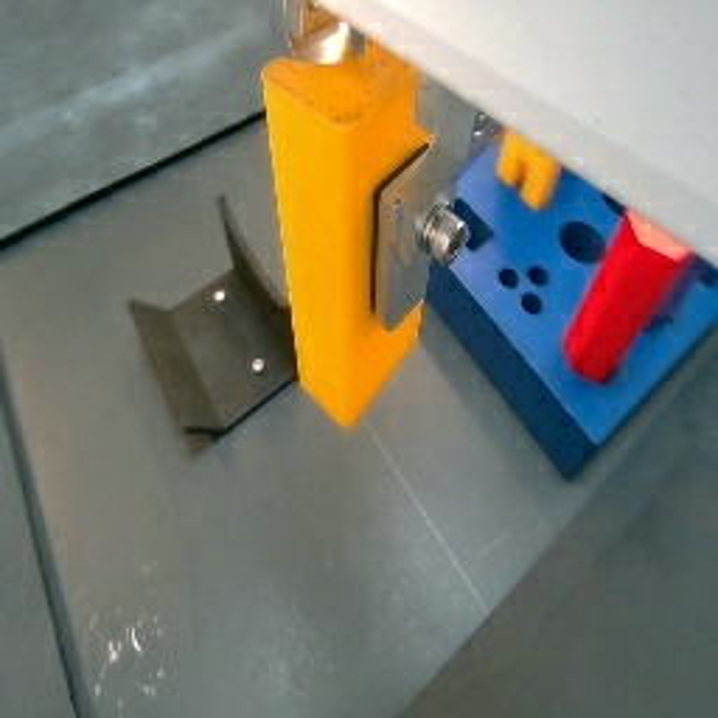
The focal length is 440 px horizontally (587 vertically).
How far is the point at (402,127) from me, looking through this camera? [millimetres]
120
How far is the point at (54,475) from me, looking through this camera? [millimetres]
352
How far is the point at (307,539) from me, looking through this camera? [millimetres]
331
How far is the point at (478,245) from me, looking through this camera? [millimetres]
427
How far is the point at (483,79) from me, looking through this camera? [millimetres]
72
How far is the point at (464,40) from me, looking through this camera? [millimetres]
71
